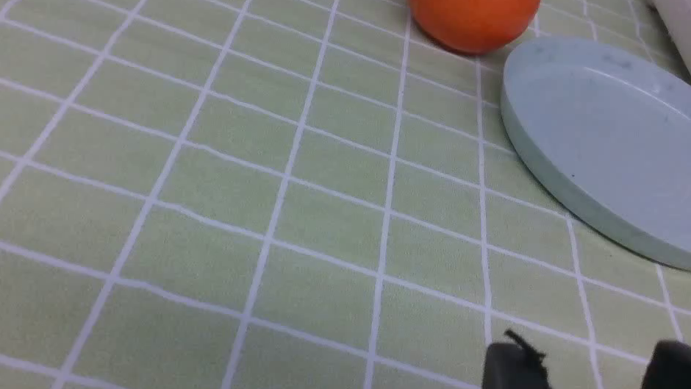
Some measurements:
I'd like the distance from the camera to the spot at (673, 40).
About 522 millimetres
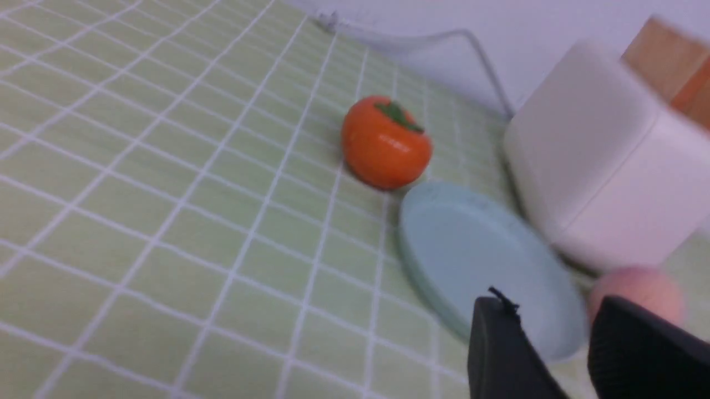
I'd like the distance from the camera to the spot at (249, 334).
About 258 millimetres
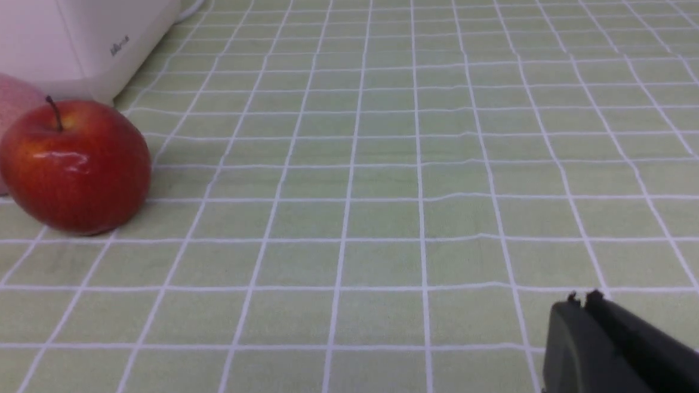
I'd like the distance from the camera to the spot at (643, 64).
About 483 millimetres
